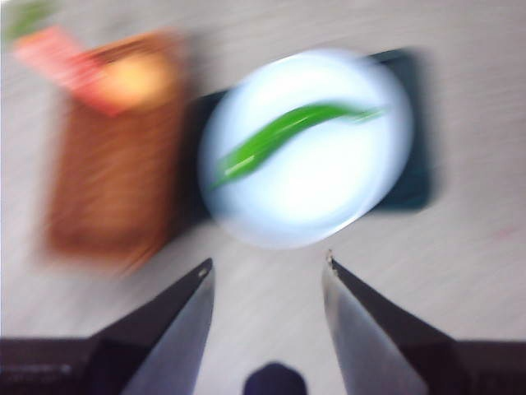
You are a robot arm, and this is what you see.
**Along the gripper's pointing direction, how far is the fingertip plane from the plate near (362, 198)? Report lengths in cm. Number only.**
20.1

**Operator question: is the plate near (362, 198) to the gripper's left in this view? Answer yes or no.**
no

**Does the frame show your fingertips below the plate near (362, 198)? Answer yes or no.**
yes

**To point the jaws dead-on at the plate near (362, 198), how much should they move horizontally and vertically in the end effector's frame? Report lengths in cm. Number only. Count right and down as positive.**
[8.6, 5.3]

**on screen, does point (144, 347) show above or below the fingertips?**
below

